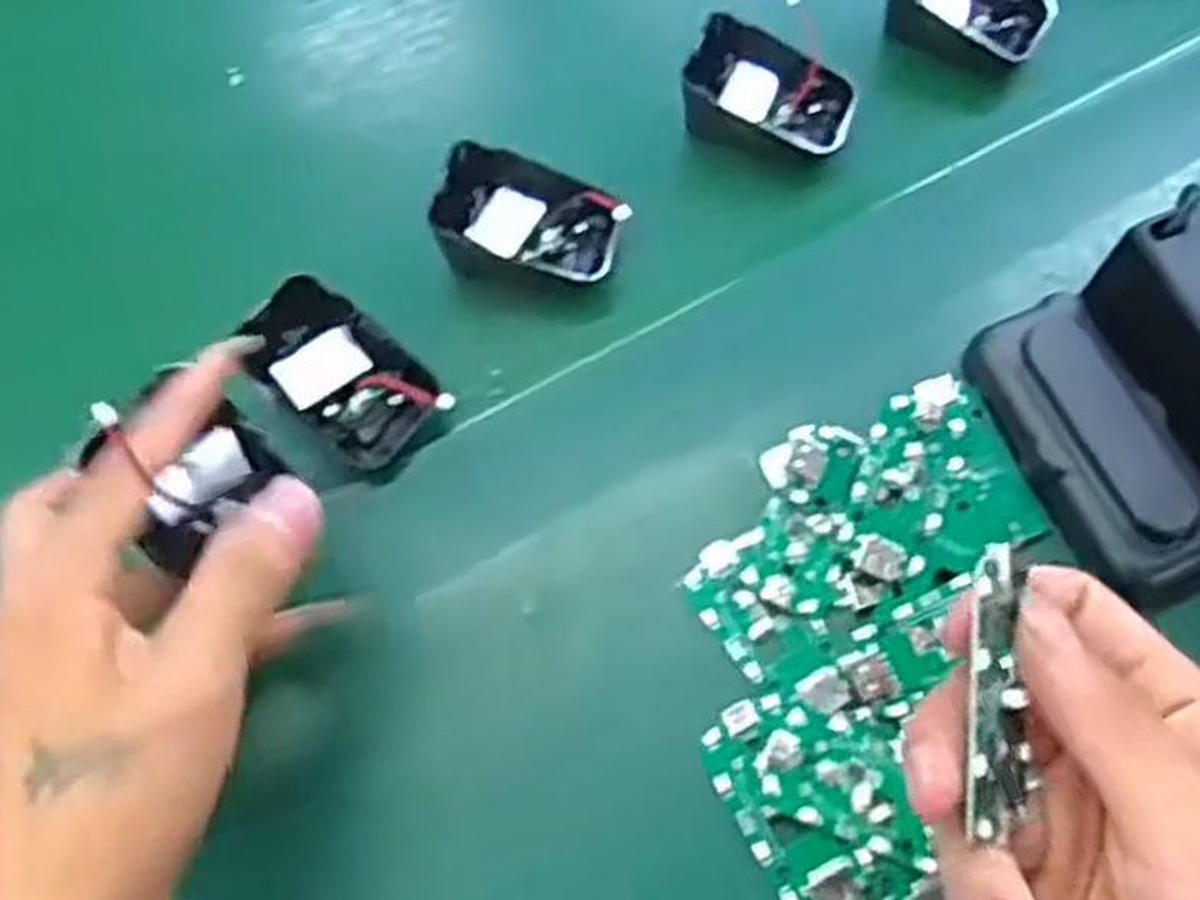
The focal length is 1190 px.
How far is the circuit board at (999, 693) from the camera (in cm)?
27.2
